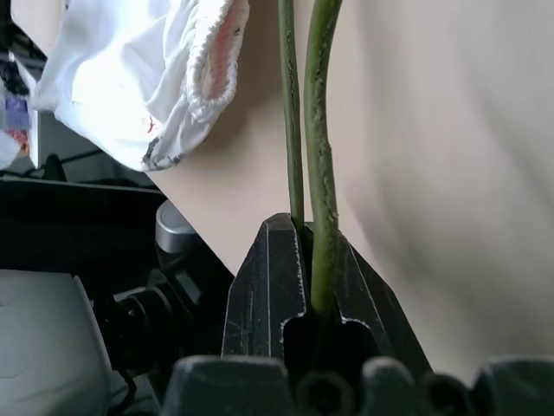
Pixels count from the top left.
[request] need distance the point at column 288, row 250 to the point at column 524, row 129
A. 44 mm
B. 28 mm
C. 68 mm
[reply] C
[request] How far does the point at column 490, row 333 lie from the point of view of this shot?
A. 55 mm
B. 95 mm
[reply] B
[request] Tell me which of the point at column 524, row 129 and the point at column 242, row 289 sits nearer to the lens.
A. the point at column 524, row 129
B. the point at column 242, row 289
[reply] B
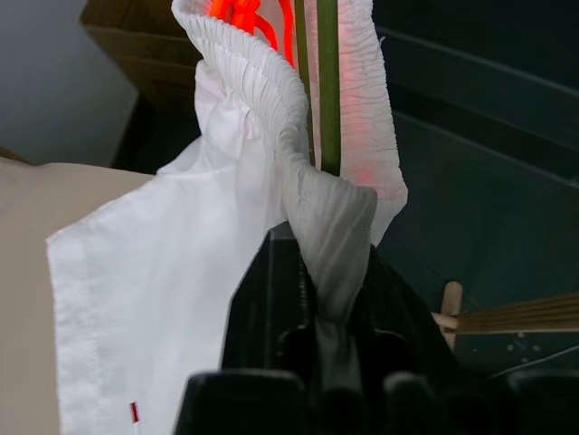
[request] need distance the point at column 129, row 343 to the point at column 114, row 398
A. 40 mm
B. 26 mm
[reply] A
[request] How far does the point at column 129, row 343 lie from the point of view of this shot?
A. 580 mm
B. 1207 mm
C. 278 mm
D. 2513 mm
[reply] C
[request] Tell me which of the point at column 290, row 279 and the point at column 110, row 253 sits nearer to the lens.
A. the point at column 110, row 253
B. the point at column 290, row 279
[reply] B
